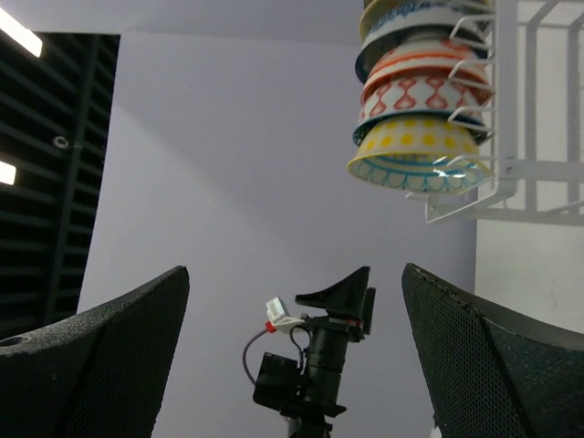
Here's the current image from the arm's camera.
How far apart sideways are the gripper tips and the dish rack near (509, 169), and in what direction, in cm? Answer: It's 14 cm right.
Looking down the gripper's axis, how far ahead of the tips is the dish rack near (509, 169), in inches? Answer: 4 in forward.
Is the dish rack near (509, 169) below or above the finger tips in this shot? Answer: In the shot, the dish rack near (509, 169) is above the finger tips.
